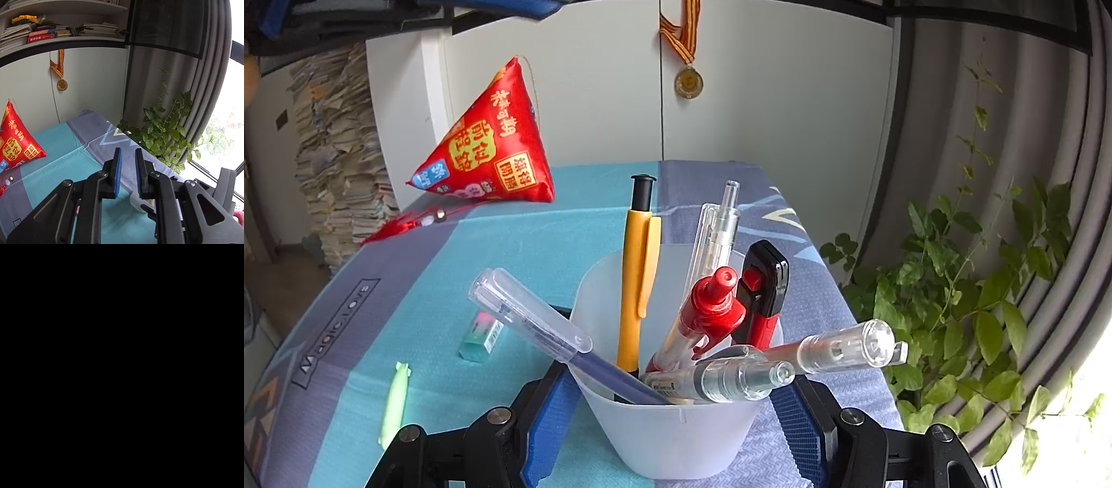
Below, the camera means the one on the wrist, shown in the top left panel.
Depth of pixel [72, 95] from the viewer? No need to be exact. Its depth is about 63 centimeters.
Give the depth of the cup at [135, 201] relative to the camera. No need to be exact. The camera is 21 centimeters from the cup at [135, 201].
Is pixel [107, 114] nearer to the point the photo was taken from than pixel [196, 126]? No
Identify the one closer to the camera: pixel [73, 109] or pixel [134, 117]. It looks like pixel [73, 109] is nearer.
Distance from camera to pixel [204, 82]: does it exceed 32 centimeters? Yes
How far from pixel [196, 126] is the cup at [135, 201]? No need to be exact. Somewhere around 60 centimeters.
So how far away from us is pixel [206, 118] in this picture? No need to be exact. About 54 centimeters.
